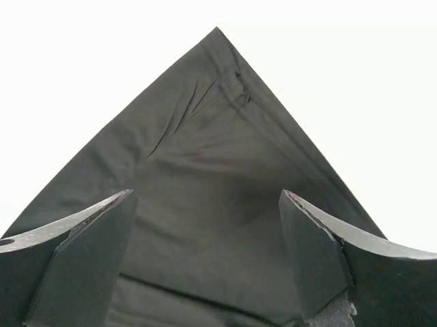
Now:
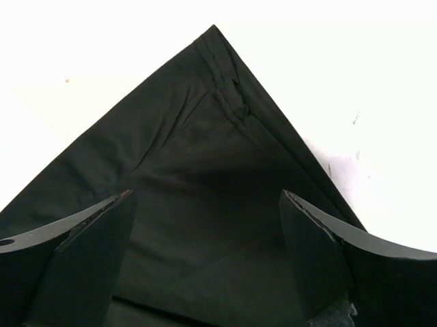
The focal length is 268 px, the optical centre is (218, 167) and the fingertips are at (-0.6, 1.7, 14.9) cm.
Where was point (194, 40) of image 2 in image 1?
[200, 40]
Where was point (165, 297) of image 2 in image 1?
[177, 276]
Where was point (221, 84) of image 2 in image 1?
[225, 75]
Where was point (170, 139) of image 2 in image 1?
[181, 126]
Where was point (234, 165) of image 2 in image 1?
[239, 147]
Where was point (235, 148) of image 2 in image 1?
[239, 132]
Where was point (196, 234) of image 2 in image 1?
[206, 214]
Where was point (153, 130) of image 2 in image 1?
[166, 119]
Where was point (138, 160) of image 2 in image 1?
[153, 146]
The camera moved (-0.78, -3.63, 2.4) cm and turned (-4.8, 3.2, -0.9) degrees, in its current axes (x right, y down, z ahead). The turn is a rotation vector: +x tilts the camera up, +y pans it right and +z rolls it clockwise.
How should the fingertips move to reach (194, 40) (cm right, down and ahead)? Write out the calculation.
Same point in image 1: (200, 40)
Lens distortion: small
Corrected for the turn = (200, 40) rotated by (4.8, -3.2, 0.9) degrees = (186, 10)
Parallax in y = 10 - 40 = -30 px
Pixels from centre = 10 - 167 = -157 px
Depth = (focal length * move down - pixels from centre * move ahead) / parallax = (268 * (-3.63) - (-157) * 2.4) / (-30) = (-972.84 - (-376.8)) / (-30) = -596.04 / (-30) = 19.9 cm
Right of the camera = (x - centre x) * depth / focal length = (194 - 218) * 19.9 / 268 = -1.8 cm
Down from the camera = (y - centre y) * depth / focal length = (40 - 167) * 19.9 / 268 = -9.4 cm
Offset = (right, down, depth) - fingertips = (-1.8, -9.4, 19.9) - (-0.6, 1.7, 14.9) = (-1.2, -11.1, 5.0) cm
Is that point where the fingertips would close? no
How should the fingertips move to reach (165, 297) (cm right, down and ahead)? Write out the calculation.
Same point in image 1: (177, 276)
Lens distortion: small
Corrected for the turn = (177, 276) rotated by (4.8, -3.2, 0.9) degrees = (161, 251)
Parallax in y = 251 - 297 = -46 px
Pixels from centre = 251 - 167 = 84 px
Depth = (focal length * move down - pixels from centre * move ahead) / parallax = (268 * (-3.63) - 84 * 2.4) / (-46) = (-972.84 - 201.6) / (-46) = -1174.44 / (-46) = 25.5 cm
Right of the camera = (x - centre x) * depth / focal length = (165 - 218) * 25.5 / 268 = -5.0 cm
Down from the camera = (y - centre y) * depth / focal length = (297 - 167) * 25.5 / 268 = 12.4 cm
Offset = (right, down, depth) - fingertips = (-5.0, 12.4, 25.5) - (-0.6, 1.7, 14.9) = (-4.4, 10.7, 10.6) cm
Is that point where the fingertips would close? no
